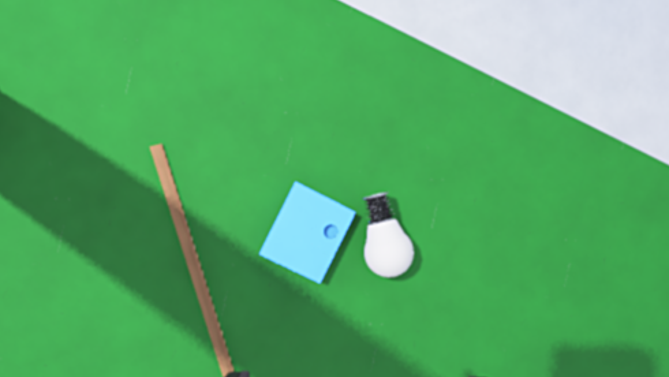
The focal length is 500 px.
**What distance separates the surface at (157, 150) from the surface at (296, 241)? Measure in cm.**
14.7 centimetres

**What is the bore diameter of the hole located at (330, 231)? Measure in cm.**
1.3 centimetres

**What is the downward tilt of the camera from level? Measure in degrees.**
84°

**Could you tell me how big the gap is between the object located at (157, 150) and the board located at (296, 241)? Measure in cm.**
5.5 centimetres

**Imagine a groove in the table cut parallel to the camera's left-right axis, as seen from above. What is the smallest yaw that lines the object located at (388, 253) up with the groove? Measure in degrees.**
76°

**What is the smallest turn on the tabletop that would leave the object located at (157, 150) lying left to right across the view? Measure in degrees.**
74°

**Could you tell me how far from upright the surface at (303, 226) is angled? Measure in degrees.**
90°

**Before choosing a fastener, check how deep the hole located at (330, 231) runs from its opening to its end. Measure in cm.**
0.8 centimetres

